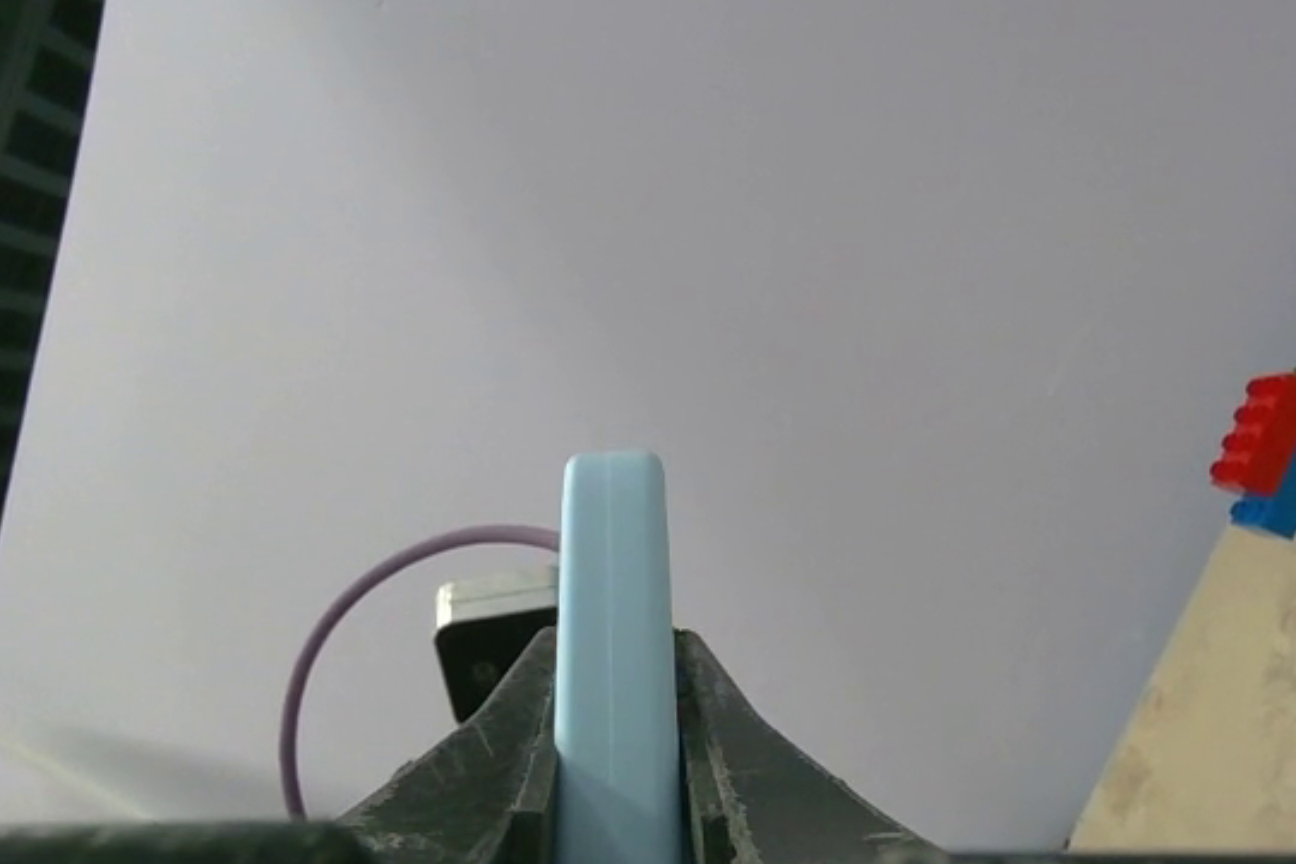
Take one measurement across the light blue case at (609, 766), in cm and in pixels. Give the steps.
Real span: about 1.1 cm
Opposite edges: (560, 766), (680, 766)
Apparent span = 680 - 560 = 120 px
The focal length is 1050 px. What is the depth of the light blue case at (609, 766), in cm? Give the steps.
Depth = focal length * real span / apparent span = 1050 * 1.1 / 120 = 9.6 cm
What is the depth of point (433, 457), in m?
0.822
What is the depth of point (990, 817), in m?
0.770
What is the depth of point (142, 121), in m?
0.824
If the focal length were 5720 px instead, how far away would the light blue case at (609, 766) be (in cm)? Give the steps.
Depth = focal length * real span / apparent span = 5720 * 1.1 / 120 = 52.4 cm
